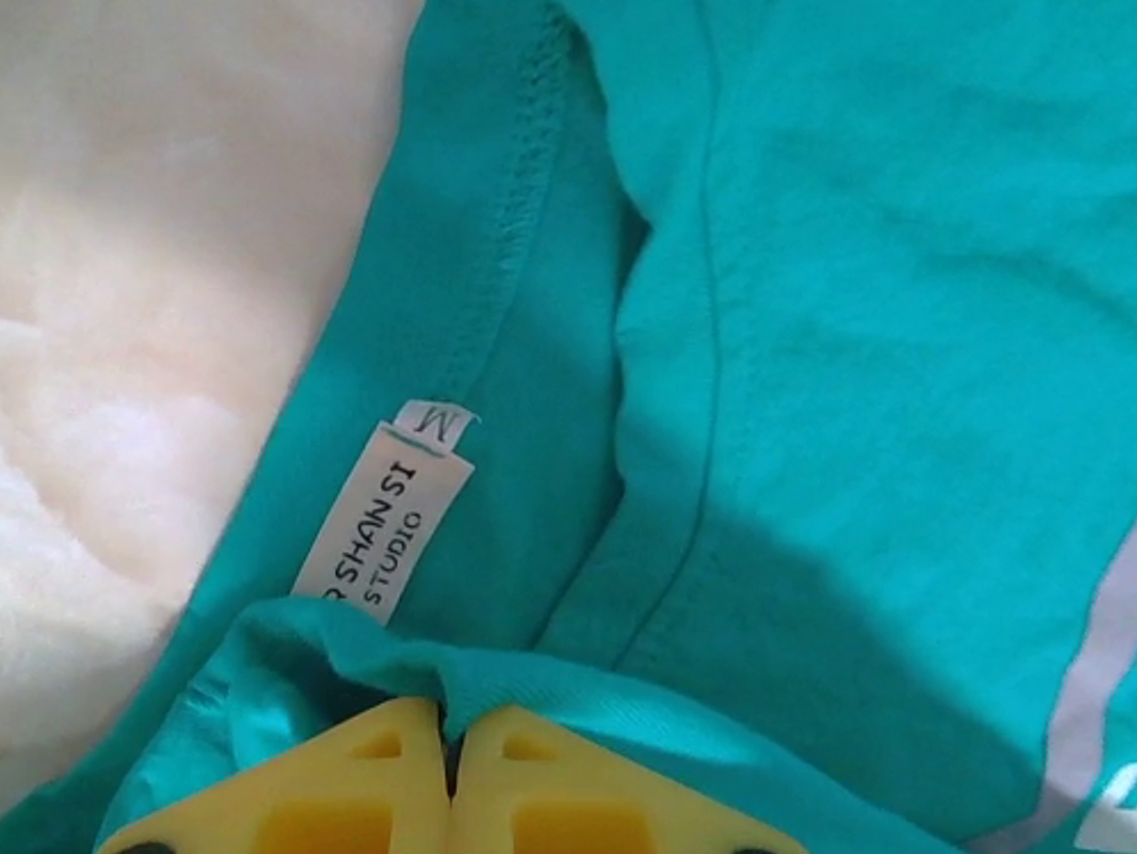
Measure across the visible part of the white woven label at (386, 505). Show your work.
Actual size ≈ 1.6 cm
Endpoints: (345, 482), (432, 531)
Size in pixels = √((432 − 345)² + (531 − 482)²) = 100 px
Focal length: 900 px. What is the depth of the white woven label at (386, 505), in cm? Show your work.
Depth = focal length × actual size ÷ size in pixels = 900 × 1.6 ÷ 100 = 14.4 cm
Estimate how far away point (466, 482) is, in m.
0.141
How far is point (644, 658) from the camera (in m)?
0.154
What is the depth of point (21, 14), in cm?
11.3
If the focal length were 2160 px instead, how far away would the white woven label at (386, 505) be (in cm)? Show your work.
Depth = focal length × actual size ÷ size in pixels = 2160 × 1.6 ÷ 100 = 34.6 cm
